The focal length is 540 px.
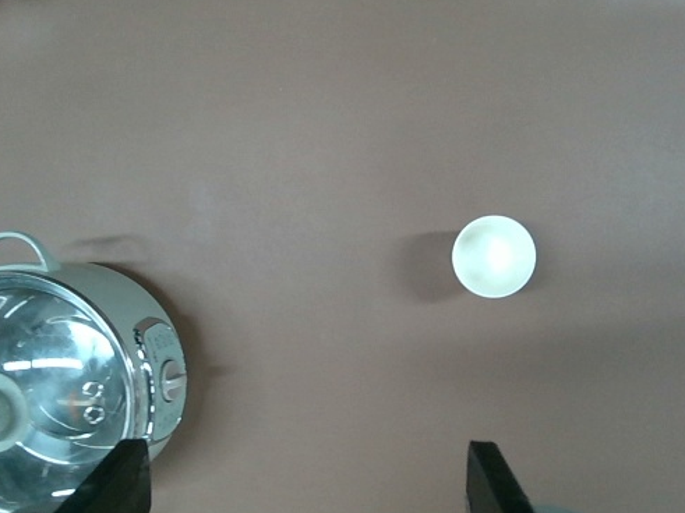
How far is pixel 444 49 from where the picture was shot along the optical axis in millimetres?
591

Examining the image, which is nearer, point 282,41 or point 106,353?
point 106,353

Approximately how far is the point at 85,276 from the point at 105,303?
45mm

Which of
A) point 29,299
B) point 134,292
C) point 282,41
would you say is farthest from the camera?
point 282,41

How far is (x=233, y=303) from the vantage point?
0.609 metres

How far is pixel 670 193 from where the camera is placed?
0.575 meters

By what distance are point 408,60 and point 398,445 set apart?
0.425 metres

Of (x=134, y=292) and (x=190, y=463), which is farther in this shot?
(x=190, y=463)

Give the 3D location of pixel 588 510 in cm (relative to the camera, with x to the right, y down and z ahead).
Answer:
(26.8, 27.8, 58.2)

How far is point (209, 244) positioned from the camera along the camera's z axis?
0.611 metres

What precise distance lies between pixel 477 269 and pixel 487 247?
0.94 inches

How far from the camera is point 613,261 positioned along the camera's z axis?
0.580 m

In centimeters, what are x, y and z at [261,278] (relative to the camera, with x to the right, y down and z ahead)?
(-9.1, 2.4, 60.7)

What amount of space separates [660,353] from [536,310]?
0.140 meters

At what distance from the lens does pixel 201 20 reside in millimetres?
610

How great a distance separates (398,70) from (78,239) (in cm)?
41.0

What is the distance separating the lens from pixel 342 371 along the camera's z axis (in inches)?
23.67

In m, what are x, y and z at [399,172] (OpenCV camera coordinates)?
(0.062, -0.092, 0.595)

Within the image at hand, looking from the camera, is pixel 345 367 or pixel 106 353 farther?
pixel 345 367

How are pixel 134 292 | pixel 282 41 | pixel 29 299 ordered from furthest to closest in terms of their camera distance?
pixel 282 41
pixel 134 292
pixel 29 299

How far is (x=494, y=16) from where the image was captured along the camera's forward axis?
58.7 cm

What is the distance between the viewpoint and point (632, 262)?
579 mm

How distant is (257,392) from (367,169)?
27.9 centimetres
